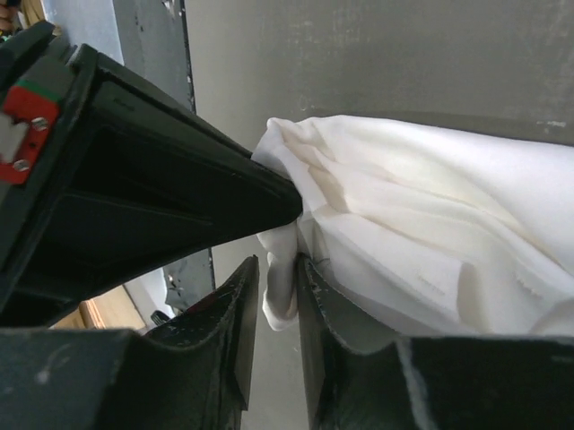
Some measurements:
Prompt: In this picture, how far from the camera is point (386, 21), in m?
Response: 0.095 m

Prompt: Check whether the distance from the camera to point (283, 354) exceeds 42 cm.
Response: no

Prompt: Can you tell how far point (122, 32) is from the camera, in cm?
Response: 26.8 cm

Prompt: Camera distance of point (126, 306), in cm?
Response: 59.7 cm

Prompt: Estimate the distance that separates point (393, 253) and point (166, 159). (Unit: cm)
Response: 7.2 cm

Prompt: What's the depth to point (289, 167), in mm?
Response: 126 mm

